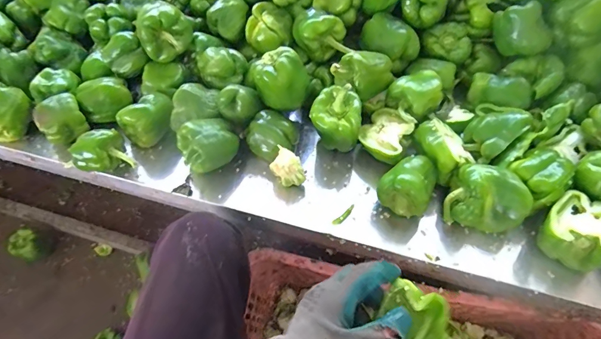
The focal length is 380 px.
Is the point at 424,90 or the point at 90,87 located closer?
the point at 424,90

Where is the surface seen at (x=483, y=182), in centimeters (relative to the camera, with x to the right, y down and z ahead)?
(23.5, 1.6, 48.5)

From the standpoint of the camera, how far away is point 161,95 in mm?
624

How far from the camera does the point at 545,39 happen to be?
0.59 m

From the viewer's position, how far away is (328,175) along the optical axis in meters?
0.59

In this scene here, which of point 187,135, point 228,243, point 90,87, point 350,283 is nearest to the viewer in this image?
point 350,283

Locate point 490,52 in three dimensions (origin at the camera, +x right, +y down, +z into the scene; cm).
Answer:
(32.4, -19.8, 64.2)

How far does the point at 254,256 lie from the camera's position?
0.57 meters

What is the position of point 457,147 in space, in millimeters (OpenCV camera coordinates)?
(228, -33, 550)

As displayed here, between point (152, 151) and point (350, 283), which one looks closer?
point (350, 283)

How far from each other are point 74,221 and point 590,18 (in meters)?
1.07

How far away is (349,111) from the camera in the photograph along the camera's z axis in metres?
0.56

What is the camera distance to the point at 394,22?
0.60m

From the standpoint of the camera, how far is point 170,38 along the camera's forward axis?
2.033 ft

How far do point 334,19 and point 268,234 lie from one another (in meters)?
0.35

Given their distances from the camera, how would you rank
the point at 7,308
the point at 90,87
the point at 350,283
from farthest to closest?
the point at 7,308
the point at 90,87
the point at 350,283

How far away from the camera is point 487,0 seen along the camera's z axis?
2.084 feet

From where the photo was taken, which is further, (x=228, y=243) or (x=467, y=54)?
(x=467, y=54)

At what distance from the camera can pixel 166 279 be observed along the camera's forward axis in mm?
424

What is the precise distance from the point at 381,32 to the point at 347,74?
101 millimetres

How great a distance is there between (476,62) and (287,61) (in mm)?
334

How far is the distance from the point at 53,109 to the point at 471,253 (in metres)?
0.67

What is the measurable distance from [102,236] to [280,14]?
2.092 feet
